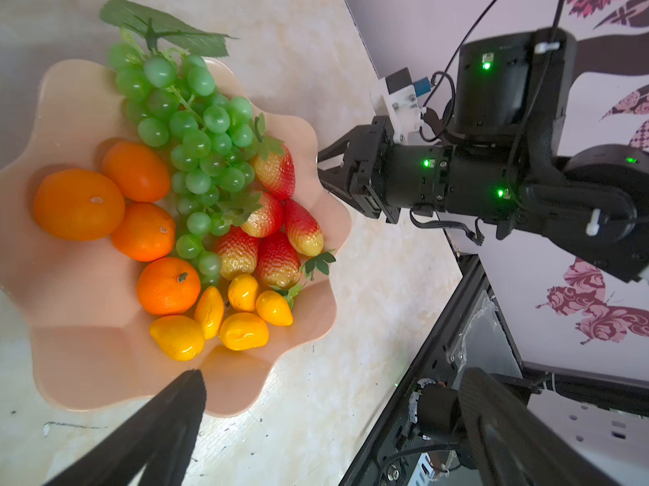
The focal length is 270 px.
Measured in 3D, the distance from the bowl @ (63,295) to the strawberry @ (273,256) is 145 mm.
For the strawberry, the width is 41 mm.
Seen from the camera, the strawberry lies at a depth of 253 mm.
